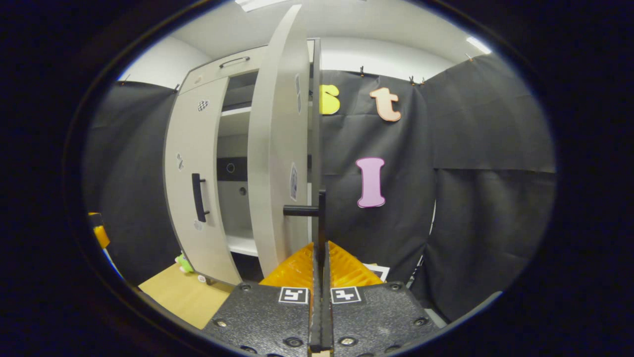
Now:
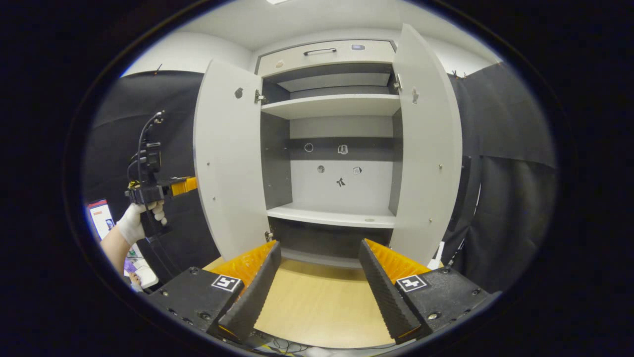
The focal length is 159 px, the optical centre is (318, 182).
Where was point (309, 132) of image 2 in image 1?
[233, 150]
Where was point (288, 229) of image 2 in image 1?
hidden
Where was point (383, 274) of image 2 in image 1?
on the gripper
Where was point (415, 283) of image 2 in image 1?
on the gripper
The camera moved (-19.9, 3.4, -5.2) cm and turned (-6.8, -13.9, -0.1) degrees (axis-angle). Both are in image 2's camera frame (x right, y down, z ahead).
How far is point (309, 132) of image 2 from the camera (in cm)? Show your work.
Same point in image 1: (233, 150)
Lens distortion: too large to triangulate
Estimated depth ≈ 77.9 cm
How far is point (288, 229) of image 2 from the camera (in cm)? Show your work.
Same point in image 1: hidden, so can't triangulate
Estimated depth ≈ 76.7 cm
